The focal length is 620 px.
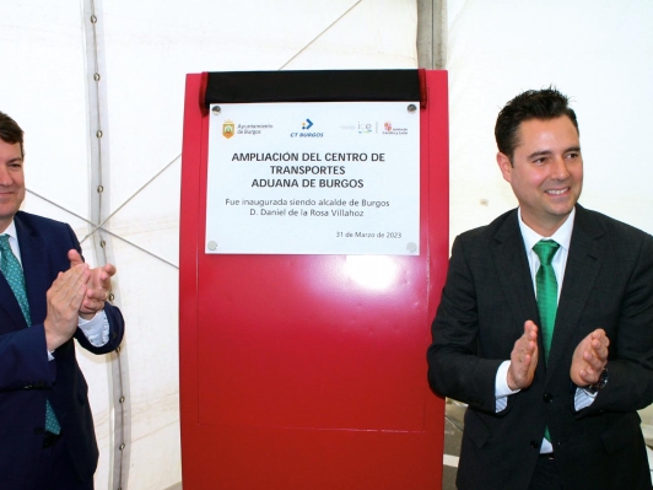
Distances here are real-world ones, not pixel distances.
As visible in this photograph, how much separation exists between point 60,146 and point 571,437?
1937mm

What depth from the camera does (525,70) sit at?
3.80m

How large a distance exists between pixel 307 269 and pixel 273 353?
0.27 metres

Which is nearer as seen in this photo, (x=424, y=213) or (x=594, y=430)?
(x=594, y=430)

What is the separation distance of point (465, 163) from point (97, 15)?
2.56 meters

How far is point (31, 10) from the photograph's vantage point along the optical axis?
214 cm

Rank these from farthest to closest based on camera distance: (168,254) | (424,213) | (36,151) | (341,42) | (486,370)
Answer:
(341,42) → (168,254) → (36,151) → (424,213) → (486,370)

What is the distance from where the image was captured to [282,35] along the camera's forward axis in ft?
10.2

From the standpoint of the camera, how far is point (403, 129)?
70.5 inches

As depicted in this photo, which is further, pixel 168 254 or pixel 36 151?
pixel 168 254

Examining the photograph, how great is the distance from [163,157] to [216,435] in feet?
4.26

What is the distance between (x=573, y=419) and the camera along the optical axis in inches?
58.1

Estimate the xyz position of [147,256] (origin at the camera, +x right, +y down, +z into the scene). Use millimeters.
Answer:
(-770, 48, 2627)

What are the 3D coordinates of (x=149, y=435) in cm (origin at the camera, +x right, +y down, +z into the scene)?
(-79, 85, 272)

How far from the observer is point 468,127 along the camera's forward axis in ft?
13.3

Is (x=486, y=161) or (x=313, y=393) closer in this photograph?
(x=313, y=393)

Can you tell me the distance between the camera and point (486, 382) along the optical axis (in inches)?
57.1

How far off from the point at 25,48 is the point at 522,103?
1686 millimetres

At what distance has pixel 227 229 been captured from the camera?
178cm

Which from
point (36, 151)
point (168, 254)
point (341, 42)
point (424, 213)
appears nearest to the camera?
point (424, 213)

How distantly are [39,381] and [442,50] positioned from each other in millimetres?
3364

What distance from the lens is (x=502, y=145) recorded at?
1658 millimetres

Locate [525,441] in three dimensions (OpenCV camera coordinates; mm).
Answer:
(461, 457, 1486)
